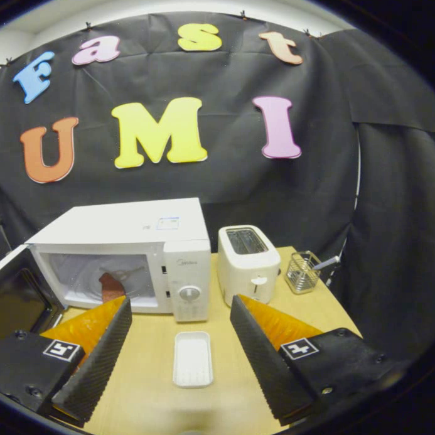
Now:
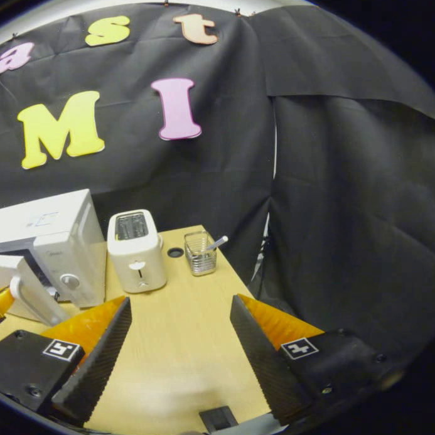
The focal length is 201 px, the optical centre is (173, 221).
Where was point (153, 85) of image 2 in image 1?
[255, 101]
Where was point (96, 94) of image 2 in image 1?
[199, 102]
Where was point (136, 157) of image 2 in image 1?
[239, 171]
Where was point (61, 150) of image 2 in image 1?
[161, 154]
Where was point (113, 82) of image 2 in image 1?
[214, 92]
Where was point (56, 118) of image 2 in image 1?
[156, 120]
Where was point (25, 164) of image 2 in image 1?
[118, 163]
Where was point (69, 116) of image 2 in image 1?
[171, 120]
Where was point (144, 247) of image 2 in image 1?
[267, 262]
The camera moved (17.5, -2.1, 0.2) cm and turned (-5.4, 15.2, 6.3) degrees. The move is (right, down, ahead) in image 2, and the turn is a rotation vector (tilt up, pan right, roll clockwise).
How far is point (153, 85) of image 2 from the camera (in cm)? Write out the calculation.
Match in image 1: (255, 101)
Lens distortion: too large to triangulate
Estimated depth ≈ 60.9 cm
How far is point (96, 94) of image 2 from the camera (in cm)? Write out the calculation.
Match in image 1: (199, 102)
Lens distortion: too large to triangulate
Estimated depth ≈ 59.3 cm
